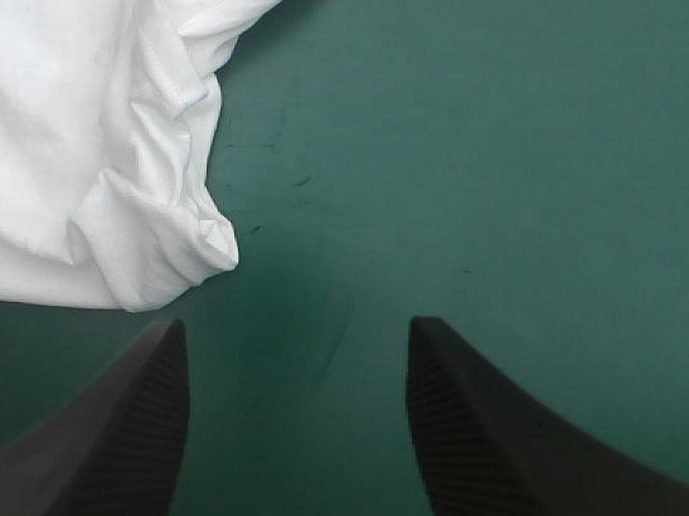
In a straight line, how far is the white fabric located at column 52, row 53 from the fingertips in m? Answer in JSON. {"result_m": 0.22}
